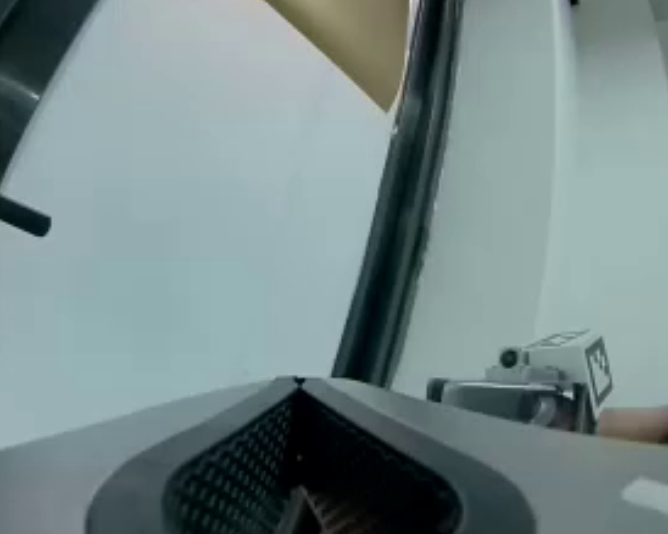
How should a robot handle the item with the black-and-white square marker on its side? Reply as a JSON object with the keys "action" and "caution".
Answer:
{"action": "leave it alone, since a person seems to be holding it", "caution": "keep clear of the person's arm and avoid bumping the camera or covering the marker"}
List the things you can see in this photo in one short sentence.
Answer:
There is a grey surface with a dark mesh-patterned recess, a pale panel with a dark curved edge, a tan pointed shape, a short black rod, pale walls, and a device with a camera and a marker next to part of a person's arm.
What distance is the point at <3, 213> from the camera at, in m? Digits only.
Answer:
0.295
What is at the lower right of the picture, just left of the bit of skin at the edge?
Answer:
A device with a small camera and a square black-and-white marker
